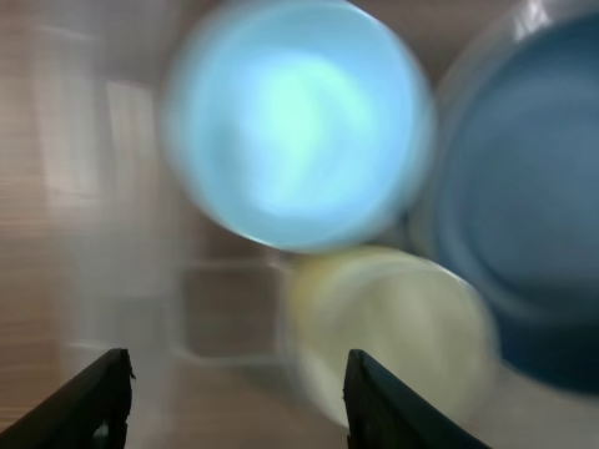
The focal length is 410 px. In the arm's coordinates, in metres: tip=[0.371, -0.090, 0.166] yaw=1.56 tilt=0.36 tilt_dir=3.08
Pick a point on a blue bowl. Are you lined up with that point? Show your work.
Blue bowl: at (298, 117)
Going straight down, the gripper lands at: (233, 251)
Gap right in the picture ≈ 0.037 m
Gap up in the picture ≈ 0.083 m
Picture right, in the arm's axes = (cos(yaw), sin(yaw)) = (cos(1.56), sin(1.56)) = (0.011, 1.000)
Picture up, in the arm's axes = (-sin(yaw), cos(yaw)) = (-1.000, 0.011)
Move = gap right × picture right + gap up × picture up = 0.037 × (0.011, 1.000) + 0.083 × (-1.000, 0.011) = (-0.083, 0.038) m
Target = tip + move = (0.371, -0.090) + (-0.083, 0.038) = (0.288, -0.052) m
Length of the move = √((-0.083)² + 0.038²) = 0.091 m
Lined up (within 0.02 m)? 0.091 ≥ 0.02, so no
